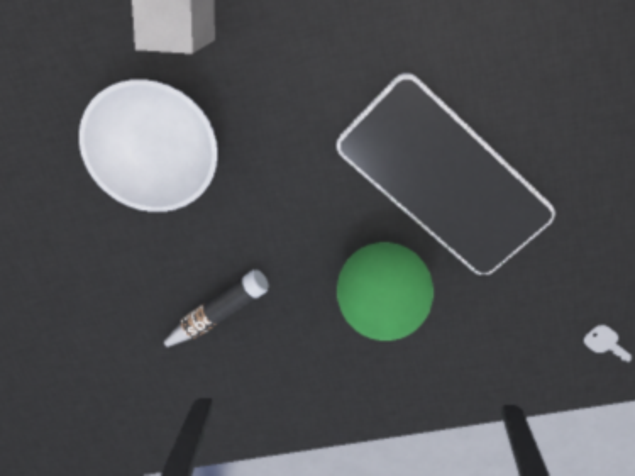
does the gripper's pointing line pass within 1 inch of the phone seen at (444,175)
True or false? false
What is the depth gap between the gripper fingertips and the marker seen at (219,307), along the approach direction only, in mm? 245 millimetres
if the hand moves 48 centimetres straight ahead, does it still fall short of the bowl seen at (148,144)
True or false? false
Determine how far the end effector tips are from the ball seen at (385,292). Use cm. 22.1 centimetres
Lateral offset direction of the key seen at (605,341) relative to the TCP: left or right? right
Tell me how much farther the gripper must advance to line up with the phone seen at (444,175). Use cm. 25.3 centimetres
